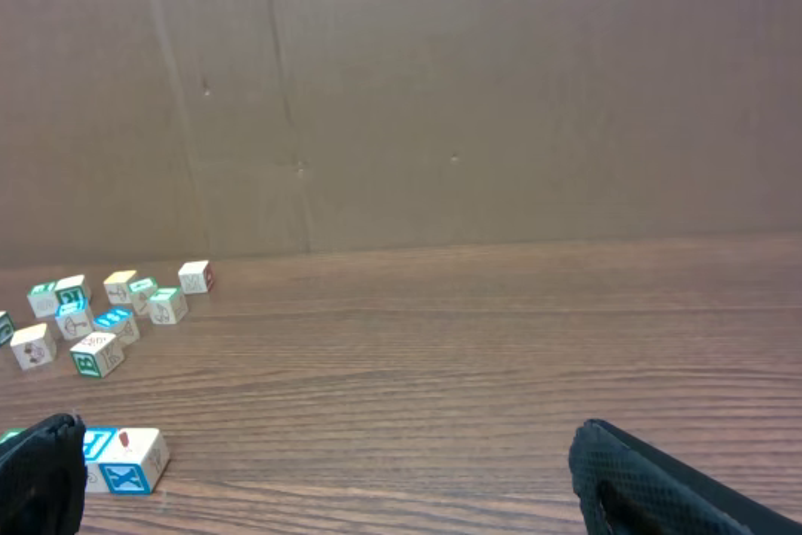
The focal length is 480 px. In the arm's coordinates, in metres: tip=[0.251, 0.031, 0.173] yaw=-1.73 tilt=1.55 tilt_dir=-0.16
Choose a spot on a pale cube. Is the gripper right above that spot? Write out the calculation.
Pale cube: pixel (97, 351)
Spot straight below the gripper: below the image
Error right in the image ≈ -0.247 m
Error up in the image ≈ 0.290 m
Image right, in the arm's axes = (cos(yaw), sin(yaw)) = (cos(-1.73), sin(-1.73)) = (-0.159, -0.987)
Image up, in the arm's axes = (-sin(yaw), cos(yaw)) = (0.987, -0.159)
Move = error right · image right + error up · image up = -0.247 · (-0.159, -0.987) + 0.290 · (0.987, -0.159) = (0.326, 0.198) m
New position = tip + move = (0.251, 0.031) + (0.326, 0.198) = (0.577, 0.229) m
Distance to move = √(0.326² + 0.198²) = 0.381 m
Lined up (within 0.02 m)? 0.381 ≥ 0.02, so no
